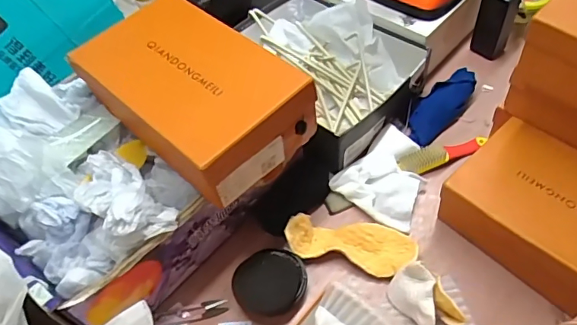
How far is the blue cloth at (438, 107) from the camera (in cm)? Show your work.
Endpoints: (409, 137), (474, 73)
Actual size ~ 15.9 cm
Apparent size = sqrt((474 - 409)**2 + (137 - 73)**2) = 91 px
Focal length ~ 470 px
Distance = focal length * actual size / apparent size = 470 * 15.9 / 91 = 82.1 cm
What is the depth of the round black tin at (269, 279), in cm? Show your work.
Endpoints: (231, 283), (307, 282)
Actual size ~ 10.4 cm
Apparent size = sqrt((307 - 231)**2 + (283 - 282)**2) = 76 px
Distance = focal length * actual size / apparent size = 470 * 10.4 / 76 = 64.3 cm
